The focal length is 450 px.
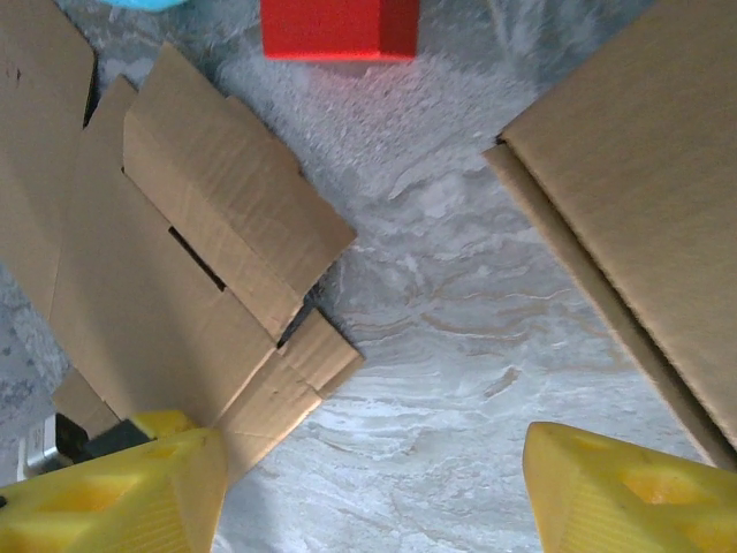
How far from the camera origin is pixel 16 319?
597mm

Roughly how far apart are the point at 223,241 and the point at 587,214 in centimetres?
20.8

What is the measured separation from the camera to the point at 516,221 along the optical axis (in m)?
0.185

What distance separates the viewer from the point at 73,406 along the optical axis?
521 millimetres

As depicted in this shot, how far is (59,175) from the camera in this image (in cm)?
36.3

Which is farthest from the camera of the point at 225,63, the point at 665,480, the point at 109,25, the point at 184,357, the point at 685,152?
the point at 184,357

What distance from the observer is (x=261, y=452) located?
1.123 ft

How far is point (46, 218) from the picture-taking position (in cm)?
40.1

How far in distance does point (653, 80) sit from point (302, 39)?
130 mm

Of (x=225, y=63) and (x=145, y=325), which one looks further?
(x=145, y=325)

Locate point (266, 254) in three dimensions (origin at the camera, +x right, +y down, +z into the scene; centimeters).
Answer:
(-5.8, -1.3, 25.2)

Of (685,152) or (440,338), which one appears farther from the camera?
(440,338)

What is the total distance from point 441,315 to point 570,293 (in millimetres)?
61

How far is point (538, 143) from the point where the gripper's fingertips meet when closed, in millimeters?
87

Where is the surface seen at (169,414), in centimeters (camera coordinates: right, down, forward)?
(-15.8, 10.8, 35.3)

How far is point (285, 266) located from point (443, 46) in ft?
0.447

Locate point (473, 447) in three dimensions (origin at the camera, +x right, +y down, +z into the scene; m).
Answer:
(0.054, 0.090, 0.235)

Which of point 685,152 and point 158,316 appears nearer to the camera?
point 685,152

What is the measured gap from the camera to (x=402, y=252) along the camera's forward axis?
22.1 cm

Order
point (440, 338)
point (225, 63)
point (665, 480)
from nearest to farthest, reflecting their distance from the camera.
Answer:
point (665, 480), point (440, 338), point (225, 63)

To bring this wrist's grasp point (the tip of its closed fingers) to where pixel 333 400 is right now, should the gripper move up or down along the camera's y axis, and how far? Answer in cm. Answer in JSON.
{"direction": "down", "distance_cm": 4.3}

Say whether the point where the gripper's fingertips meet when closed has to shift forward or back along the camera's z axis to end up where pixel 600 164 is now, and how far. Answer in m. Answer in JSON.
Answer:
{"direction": "forward", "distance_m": 0.018}

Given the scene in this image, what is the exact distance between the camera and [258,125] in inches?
9.59

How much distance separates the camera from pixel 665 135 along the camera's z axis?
0.102 m

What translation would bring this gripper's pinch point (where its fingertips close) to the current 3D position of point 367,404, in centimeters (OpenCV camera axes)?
(-0.2, 4.1, 17.6)

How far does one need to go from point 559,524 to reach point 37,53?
0.451 m

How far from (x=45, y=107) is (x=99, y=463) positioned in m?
0.383
